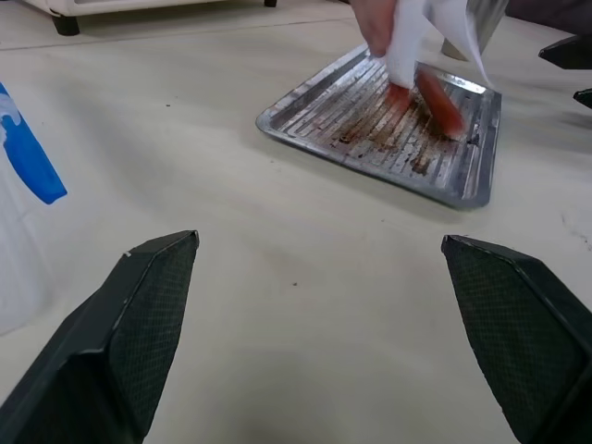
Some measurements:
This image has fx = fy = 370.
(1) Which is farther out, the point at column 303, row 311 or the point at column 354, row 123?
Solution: the point at column 354, row 123
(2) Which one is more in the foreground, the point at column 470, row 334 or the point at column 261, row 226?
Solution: the point at column 470, row 334
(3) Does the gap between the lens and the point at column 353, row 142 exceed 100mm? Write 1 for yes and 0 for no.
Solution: 1
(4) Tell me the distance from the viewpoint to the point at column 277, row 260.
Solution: approximately 157mm
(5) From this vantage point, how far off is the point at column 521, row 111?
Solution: approximately 329mm
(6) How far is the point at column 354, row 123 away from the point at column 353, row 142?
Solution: approximately 26mm
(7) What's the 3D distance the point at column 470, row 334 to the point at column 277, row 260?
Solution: approximately 86mm
